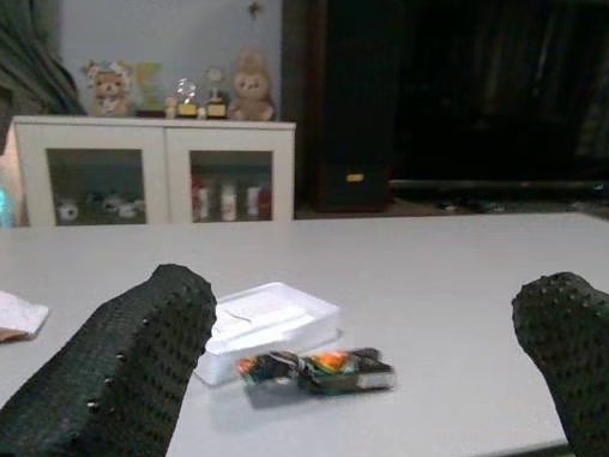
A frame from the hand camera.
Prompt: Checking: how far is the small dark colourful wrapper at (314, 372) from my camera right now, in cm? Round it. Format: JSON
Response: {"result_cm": 36}

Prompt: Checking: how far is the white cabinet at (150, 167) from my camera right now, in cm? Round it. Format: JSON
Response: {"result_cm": 128}

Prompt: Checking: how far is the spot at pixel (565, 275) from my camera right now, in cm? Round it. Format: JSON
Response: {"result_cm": 10}

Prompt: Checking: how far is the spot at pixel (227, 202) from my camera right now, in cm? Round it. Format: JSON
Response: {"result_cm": 136}

